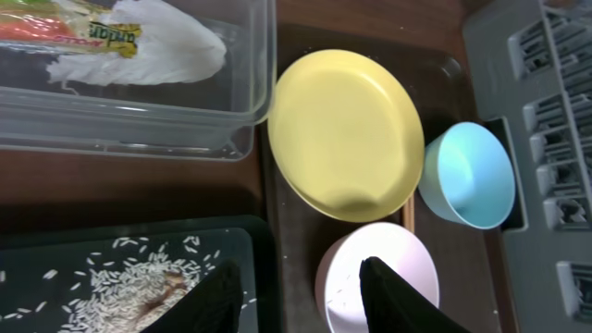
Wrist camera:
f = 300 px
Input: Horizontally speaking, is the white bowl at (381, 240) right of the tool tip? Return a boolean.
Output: true
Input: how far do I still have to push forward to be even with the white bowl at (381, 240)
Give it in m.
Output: Approx. 0.154 m.
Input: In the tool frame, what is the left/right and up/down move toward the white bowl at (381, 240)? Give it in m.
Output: Right 0.079 m and down 0.115 m.
